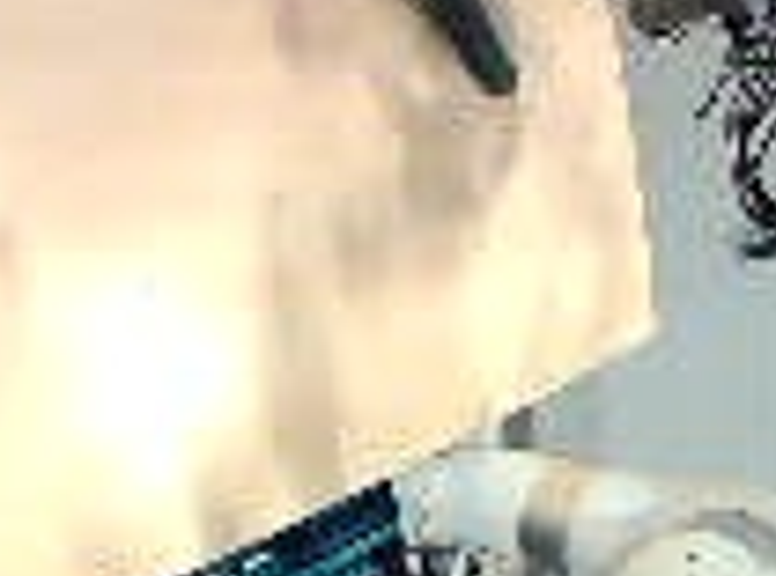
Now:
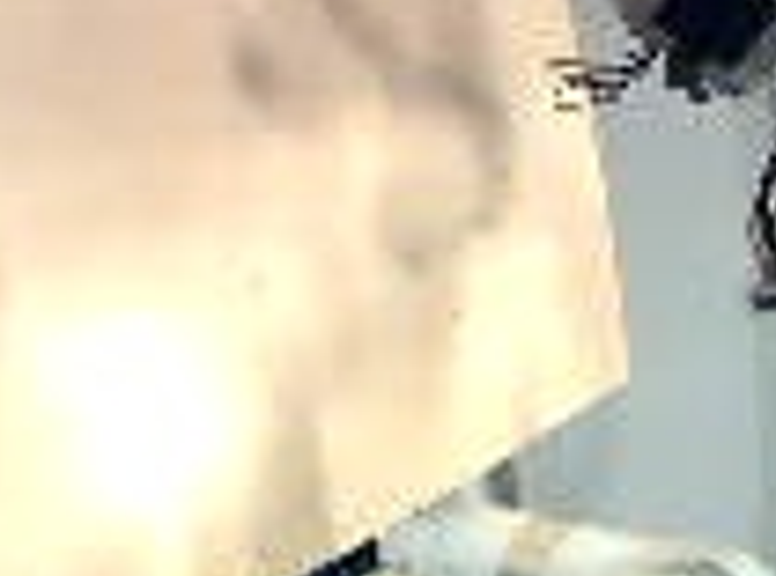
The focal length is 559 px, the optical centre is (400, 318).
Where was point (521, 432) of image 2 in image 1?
[542, 379]
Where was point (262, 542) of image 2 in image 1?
[271, 484]
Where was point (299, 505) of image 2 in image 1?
[310, 447]
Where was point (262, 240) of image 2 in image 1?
[274, 176]
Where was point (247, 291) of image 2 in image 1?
[259, 227]
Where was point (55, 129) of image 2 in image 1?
[65, 62]
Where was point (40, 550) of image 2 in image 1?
[43, 486]
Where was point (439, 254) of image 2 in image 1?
[458, 199]
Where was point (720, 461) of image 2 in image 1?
[746, 431]
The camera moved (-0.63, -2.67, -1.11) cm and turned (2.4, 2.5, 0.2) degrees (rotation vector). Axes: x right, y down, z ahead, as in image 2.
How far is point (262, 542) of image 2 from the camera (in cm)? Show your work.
Same point in image 1: (271, 484)
Lens distortion: too large to triangulate
Depth by eye ≈ 37.3 cm
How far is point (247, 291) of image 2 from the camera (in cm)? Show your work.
Same point in image 1: (259, 227)
Lens distortion: small
Corrected for the turn = (259, 227) rotated by (-2.4, -2.5, -0.2) degrees = (233, 250)
Disparity in y = 250 - 291 = -41 px
Pixels from centre = 250 - 318 = -68 px
Depth = (focal length · move down - pixels from centre · move ahead) / disparity = (559 · (-2.67) - (-68) · (-1.11)) / (-41) = (-1492.53 - 75.48) / (-41) = -1568.01 / (-41) = 38.2 cm
